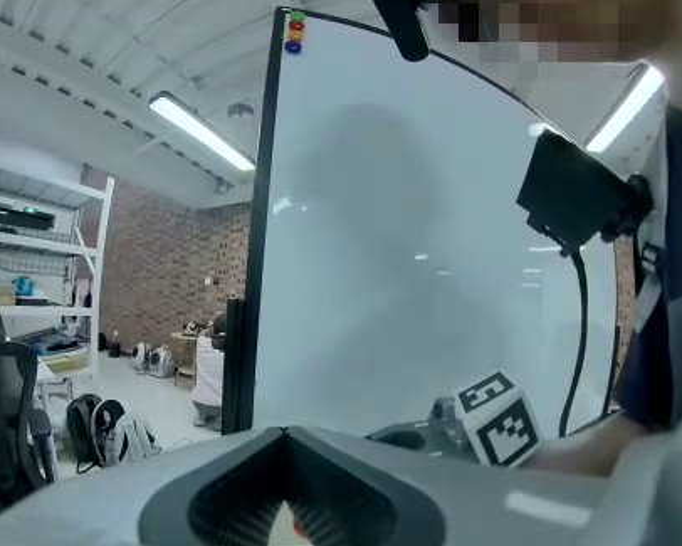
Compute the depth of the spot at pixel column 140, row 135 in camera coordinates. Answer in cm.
approx. 191.1 cm
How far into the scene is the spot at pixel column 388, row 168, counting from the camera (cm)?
approx. 37.6 cm
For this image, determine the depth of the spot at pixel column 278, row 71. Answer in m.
approx. 0.332 m
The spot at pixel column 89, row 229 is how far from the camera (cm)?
approx. 325.3 cm
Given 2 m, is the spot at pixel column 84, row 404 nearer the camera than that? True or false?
true
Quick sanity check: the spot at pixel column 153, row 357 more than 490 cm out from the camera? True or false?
false
